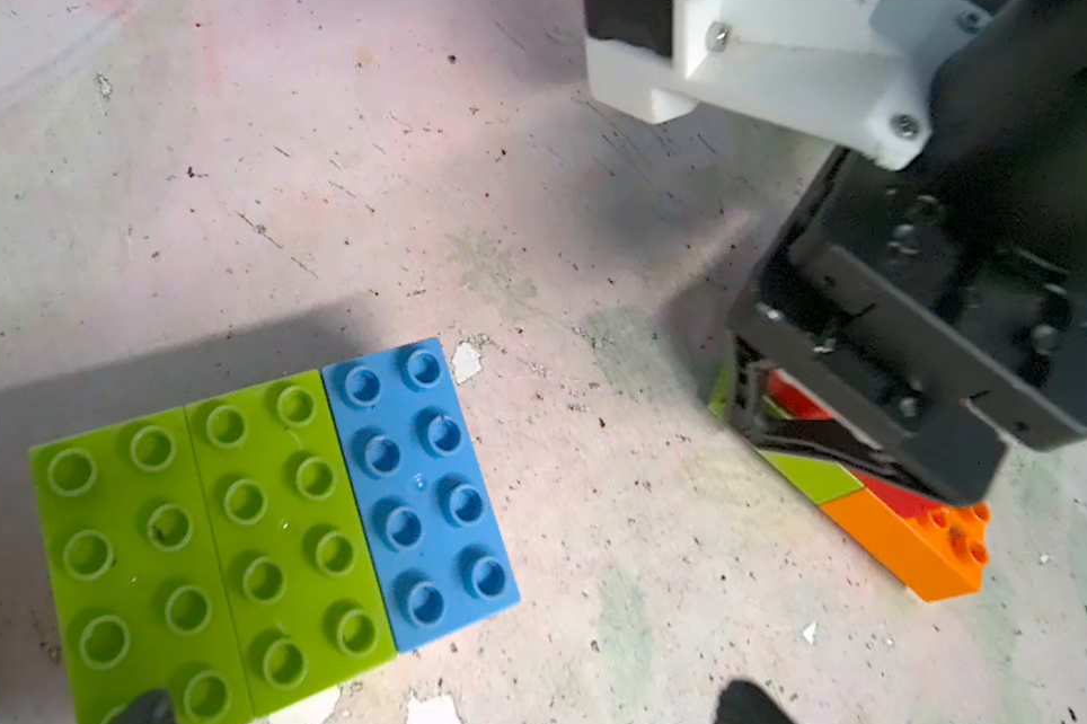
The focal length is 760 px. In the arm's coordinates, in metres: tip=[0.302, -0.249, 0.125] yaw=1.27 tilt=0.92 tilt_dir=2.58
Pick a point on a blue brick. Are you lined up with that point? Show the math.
Blue brick: at (444, 572)
Going straight down, the gripper lands at: (330, 662)
Offset right in the image ≈ 0.025 m
Offset up in the image ≈ 0.017 m
Image right, in the arm's axes = (cos(yaw), sin(yaw)) = (cos(1.27), sin(1.27)) = (0.296, 0.955)
Image up, in the arm's axes = (-sin(yaw), cos(yaw)) = (-0.955, 0.296)
Move = offset right × image right + offset up × image up = 0.025 × (0.296, 0.955) + 0.017 × (-0.955, 0.296) = (-0.009, 0.029) m
New position = tip + move = (0.302, -0.249) + (-0.009, 0.029) = (0.293, -0.220) m
Length of the move = √((-0.009)² + 0.029²) = 0.030 m
Lined up (within 0.02 m)? 0.030 ≥ 0.02, so no
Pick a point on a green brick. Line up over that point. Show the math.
Green brick: at (137, 586)
Going straight down, the gripper lands at: (330, 662)
Offset right in the image ≈ -0.041 m
Offset up in the image ≈ 0.014 m
Image right, in the arm's axes = (cos(yaw), sin(yaw)) = (cos(1.27), sin(1.27)) = (0.296, 0.955)
Image up, in the arm's axes = (-sin(yaw), cos(yaw)) = (-0.955, 0.296)
Move = offset right × image right + offset up × image up = -0.041 × (0.296, 0.955) + 0.014 × (-0.955, 0.296) = (-0.026, -0.035) m
New position = tip + move = (0.302, -0.249) + (-0.026, -0.035) = (0.276, -0.284) m
Length of the move = √((-0.026)² + (-0.035)²) = 0.044 m
Lined up to begin with (within 0.02 m)? 0.044 ≥ 0.02, so no
